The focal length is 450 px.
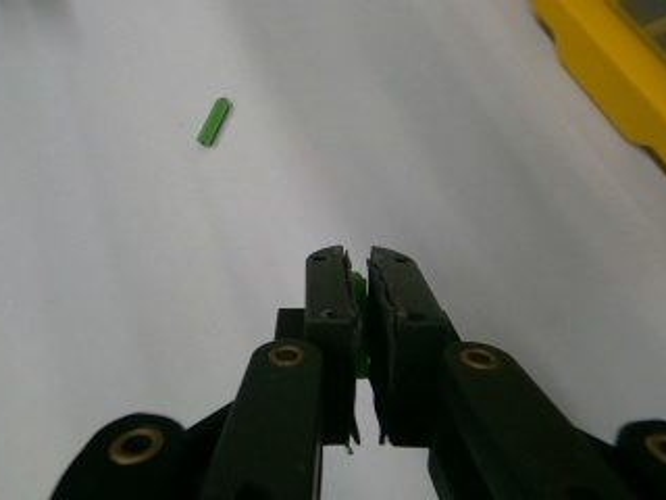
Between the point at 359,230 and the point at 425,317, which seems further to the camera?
the point at 359,230

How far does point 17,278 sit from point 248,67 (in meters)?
0.15

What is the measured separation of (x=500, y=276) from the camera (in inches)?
6.97

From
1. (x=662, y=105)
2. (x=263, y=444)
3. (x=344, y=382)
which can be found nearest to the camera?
(x=263, y=444)

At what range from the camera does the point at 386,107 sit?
20.6 cm

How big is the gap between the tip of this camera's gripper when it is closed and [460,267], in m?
0.08

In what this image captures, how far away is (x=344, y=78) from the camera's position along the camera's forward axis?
213 millimetres

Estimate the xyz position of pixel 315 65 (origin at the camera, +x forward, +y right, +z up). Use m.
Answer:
(0.218, -0.009, 0.089)

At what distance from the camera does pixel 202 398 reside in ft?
0.58

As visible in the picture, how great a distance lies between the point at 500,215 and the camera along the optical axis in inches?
7.25

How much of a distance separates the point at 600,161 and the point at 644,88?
2.9 centimetres

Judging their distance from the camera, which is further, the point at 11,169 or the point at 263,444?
the point at 11,169

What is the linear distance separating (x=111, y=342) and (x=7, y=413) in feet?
0.17

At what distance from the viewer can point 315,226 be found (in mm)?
192

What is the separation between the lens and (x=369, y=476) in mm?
161

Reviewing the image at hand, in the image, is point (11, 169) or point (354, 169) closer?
point (354, 169)

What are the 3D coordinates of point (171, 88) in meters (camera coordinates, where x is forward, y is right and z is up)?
(0.225, -0.082, 0.082)

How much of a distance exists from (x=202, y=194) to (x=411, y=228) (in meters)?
0.09

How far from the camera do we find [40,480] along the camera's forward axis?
17.3 centimetres

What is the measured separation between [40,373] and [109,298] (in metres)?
0.04

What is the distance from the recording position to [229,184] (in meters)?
0.20

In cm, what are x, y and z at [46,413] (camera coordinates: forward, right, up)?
(18.1, -11.9, -6.8)

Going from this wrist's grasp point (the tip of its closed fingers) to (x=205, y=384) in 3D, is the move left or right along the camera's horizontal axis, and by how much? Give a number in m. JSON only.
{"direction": "left", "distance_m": 0.054}

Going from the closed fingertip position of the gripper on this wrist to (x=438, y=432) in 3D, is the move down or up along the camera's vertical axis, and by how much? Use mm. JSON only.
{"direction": "down", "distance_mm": 23}

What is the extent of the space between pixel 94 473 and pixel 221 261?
14.6 centimetres

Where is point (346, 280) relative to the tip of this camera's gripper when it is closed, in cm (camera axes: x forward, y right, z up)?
(-2.2, -0.1, 0.0)

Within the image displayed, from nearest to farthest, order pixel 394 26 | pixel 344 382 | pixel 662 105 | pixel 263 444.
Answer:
pixel 263 444
pixel 344 382
pixel 662 105
pixel 394 26
